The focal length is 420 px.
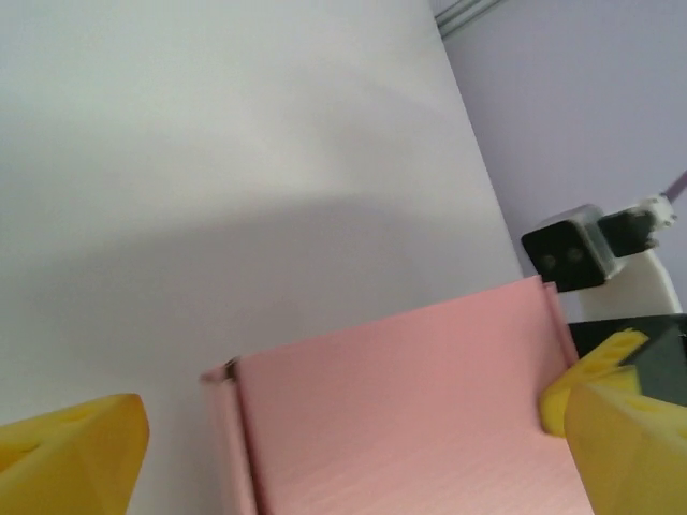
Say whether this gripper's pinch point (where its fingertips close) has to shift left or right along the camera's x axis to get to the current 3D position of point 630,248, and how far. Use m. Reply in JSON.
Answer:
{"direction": "right", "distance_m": 0.129}

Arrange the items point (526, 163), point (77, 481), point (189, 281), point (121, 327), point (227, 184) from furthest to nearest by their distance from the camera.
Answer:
point (526, 163), point (227, 184), point (189, 281), point (121, 327), point (77, 481)

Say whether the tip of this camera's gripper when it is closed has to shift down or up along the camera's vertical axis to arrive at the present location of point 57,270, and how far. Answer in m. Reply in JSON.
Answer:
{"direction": "up", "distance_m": 0.030}

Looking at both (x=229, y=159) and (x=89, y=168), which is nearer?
(x=89, y=168)

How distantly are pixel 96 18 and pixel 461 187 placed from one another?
1.431 feet

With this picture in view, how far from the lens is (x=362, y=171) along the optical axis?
0.336m

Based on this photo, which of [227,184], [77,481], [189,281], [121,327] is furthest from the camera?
[227,184]

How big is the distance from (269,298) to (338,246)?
7.7 cm

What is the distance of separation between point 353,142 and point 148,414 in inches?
9.83

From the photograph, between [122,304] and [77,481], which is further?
[122,304]

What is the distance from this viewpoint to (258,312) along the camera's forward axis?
21.2 cm

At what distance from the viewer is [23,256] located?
0.449 feet

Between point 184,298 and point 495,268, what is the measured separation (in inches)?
18.47

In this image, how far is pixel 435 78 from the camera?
0.570m

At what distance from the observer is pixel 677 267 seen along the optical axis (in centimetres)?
56.0

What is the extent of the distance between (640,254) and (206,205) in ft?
0.668

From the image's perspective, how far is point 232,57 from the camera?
245mm

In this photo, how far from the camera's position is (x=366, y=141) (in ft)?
1.171

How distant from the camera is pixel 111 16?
187 millimetres

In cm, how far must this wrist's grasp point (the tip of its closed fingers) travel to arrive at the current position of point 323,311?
16.0

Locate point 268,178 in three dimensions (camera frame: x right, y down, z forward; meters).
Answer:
(-0.041, -0.046, 0.245)

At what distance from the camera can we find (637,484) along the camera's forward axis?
7.1cm

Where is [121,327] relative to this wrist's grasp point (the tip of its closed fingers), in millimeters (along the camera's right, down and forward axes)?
(-84, -8, 63)

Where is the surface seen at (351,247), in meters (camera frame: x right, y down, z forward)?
(0.008, -0.007, 0.296)

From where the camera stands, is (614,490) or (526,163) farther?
(526,163)

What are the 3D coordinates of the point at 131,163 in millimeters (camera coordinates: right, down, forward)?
(-88, -40, 177)

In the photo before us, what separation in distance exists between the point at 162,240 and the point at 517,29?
2.142ft
